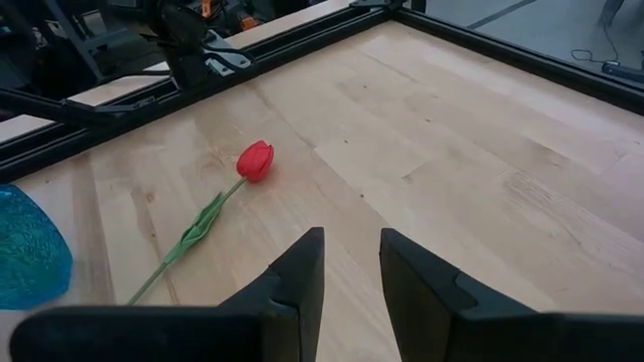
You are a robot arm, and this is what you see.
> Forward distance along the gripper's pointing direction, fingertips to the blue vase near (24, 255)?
12.3 centimeters
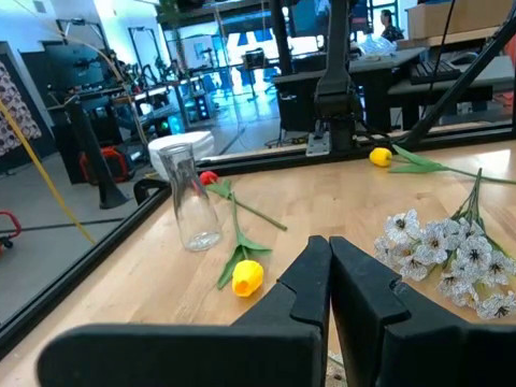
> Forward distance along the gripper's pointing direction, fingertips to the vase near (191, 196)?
35.8 centimeters
